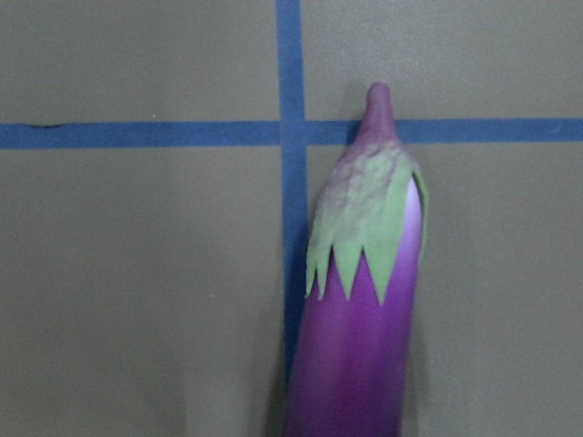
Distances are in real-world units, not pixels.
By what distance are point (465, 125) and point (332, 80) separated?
2.24 inches

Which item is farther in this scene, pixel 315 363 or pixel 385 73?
pixel 385 73

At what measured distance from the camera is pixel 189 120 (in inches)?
6.50

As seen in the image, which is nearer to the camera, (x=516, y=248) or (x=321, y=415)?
(x=321, y=415)

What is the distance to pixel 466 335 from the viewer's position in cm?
16.6

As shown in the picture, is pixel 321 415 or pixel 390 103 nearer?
pixel 321 415

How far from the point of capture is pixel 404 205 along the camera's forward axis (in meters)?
0.134

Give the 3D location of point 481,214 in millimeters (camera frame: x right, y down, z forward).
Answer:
(76, -2, 170)

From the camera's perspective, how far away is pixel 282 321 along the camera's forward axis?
16.2 centimetres

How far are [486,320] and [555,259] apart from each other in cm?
3.8

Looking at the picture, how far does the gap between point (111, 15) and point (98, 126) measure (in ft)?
0.146

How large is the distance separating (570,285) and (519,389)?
4.6cm

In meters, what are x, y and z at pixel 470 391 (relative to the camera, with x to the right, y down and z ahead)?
(0.070, 0.067, 0.165)

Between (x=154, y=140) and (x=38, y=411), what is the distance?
0.359 ft

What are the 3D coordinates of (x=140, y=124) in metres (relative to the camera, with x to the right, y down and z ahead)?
(-0.058, -0.037, 0.164)

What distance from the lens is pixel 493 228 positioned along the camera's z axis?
0.169 meters

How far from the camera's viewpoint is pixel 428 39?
0.567 feet

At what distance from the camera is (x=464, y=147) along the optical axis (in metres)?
0.171

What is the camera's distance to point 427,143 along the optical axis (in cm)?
17.0

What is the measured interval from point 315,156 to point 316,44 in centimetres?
4.6

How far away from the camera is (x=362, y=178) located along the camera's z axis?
137 millimetres
